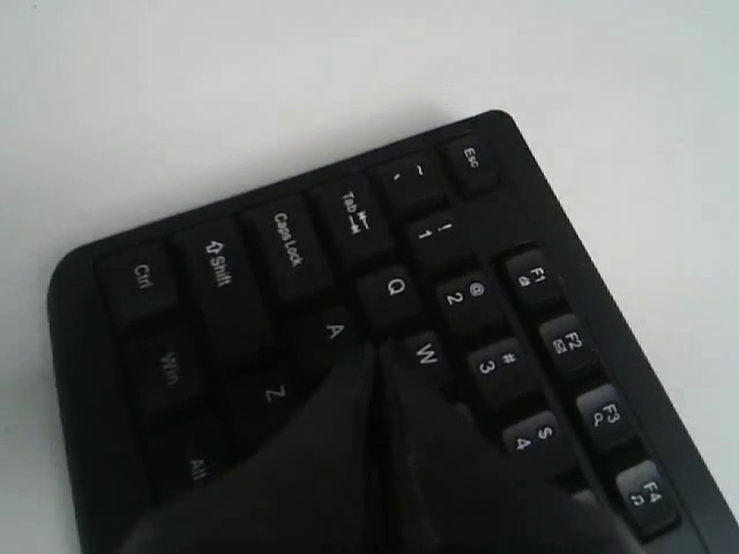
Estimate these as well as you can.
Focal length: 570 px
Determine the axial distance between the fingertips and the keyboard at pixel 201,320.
about 2.8 cm

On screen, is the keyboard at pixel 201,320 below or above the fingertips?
above

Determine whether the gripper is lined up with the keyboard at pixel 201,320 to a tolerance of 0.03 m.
nope

